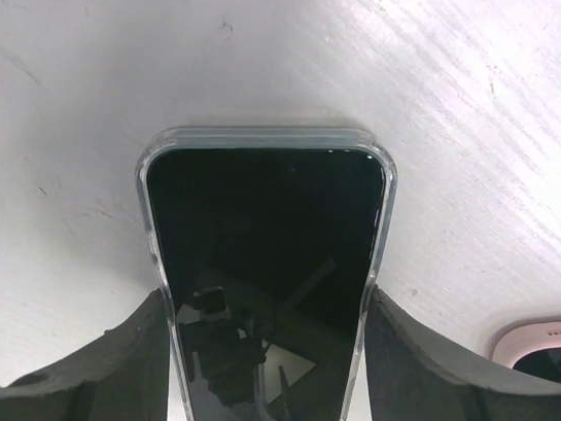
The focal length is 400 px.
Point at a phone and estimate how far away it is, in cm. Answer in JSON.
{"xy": [268, 218], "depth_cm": 12.3}
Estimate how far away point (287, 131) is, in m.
0.12
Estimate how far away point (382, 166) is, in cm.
11.3
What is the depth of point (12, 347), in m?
0.18
